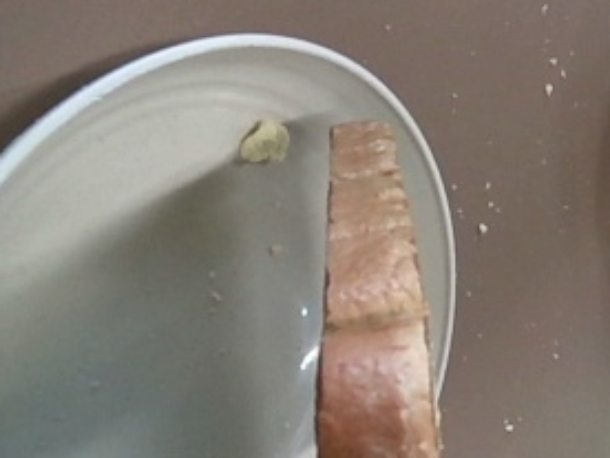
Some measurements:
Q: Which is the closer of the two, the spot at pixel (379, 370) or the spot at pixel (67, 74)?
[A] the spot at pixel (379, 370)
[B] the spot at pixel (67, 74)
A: [A]
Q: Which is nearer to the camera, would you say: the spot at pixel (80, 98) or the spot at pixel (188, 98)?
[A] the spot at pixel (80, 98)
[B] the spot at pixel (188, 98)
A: [A]
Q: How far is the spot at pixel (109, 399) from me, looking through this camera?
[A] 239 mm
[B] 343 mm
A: [A]
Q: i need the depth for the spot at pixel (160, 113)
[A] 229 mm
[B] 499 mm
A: [A]
